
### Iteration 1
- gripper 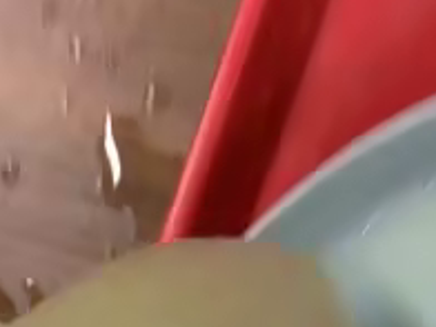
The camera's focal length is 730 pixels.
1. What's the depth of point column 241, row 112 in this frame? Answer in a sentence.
Point column 241, row 112 lies at roughly 0.139 metres from the camera.

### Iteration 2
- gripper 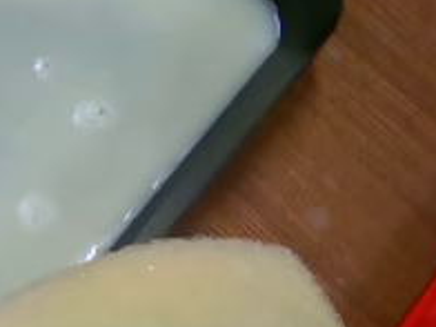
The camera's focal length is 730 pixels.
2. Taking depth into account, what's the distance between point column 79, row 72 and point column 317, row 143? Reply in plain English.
Straight-line distance, point column 79, row 72 to point column 317, row 143: 0.104 metres.

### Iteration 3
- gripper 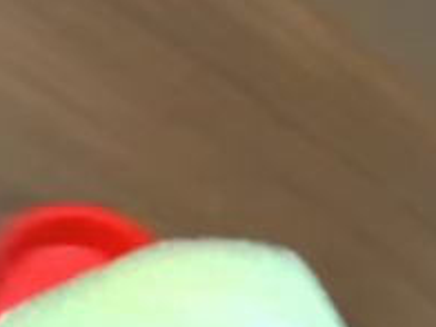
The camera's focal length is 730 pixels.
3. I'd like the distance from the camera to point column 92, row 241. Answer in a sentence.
Point column 92, row 241 sits 0.315 metres from the camera.
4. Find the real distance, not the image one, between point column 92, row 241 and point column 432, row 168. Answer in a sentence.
The segment joining point column 92, row 241 and point column 432, row 168 has a length of 0.248 metres.
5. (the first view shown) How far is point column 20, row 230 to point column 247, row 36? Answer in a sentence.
The vector from point column 20, row 230 to point column 247, row 36 has a length of 0.061 metres.
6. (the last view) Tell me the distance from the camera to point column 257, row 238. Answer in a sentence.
The depth at point column 257, row 238 is 0.376 metres.
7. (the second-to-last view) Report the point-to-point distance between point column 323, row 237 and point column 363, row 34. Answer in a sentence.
A string stretched from point column 323, row 237 to point column 363, row 34 would measure 0.093 metres.
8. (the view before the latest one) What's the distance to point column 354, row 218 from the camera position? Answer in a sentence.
The depth at point column 354, row 218 is 0.313 metres.
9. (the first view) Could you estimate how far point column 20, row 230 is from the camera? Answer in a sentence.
Seen from the camera, point column 20, row 230 lies at a depth of 0.150 metres.
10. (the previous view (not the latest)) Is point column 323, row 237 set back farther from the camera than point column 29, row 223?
Yes.
